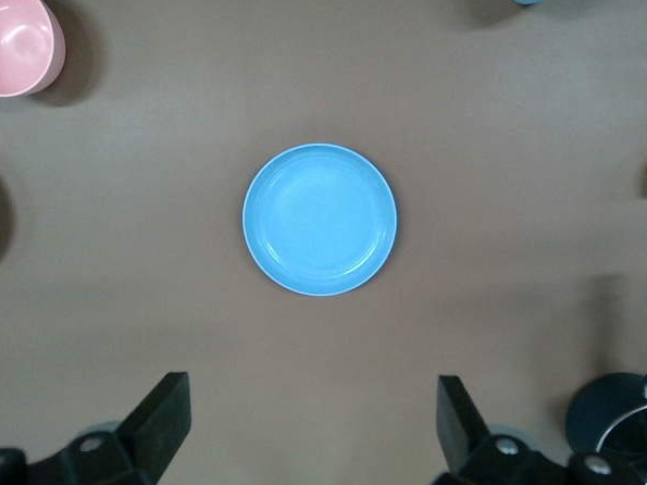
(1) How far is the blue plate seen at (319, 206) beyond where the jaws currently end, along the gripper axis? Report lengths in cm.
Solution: 40.5 cm
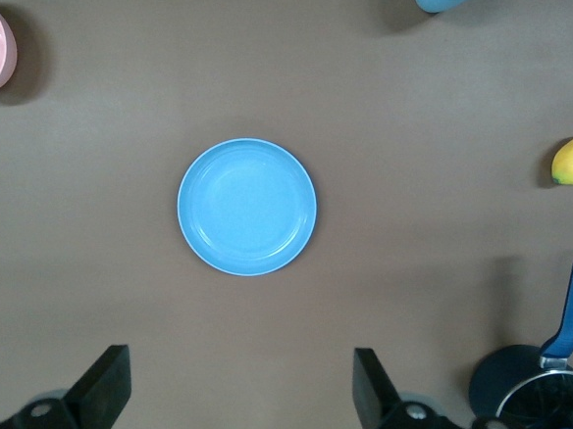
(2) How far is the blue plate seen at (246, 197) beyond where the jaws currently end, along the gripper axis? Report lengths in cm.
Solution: 40.5 cm
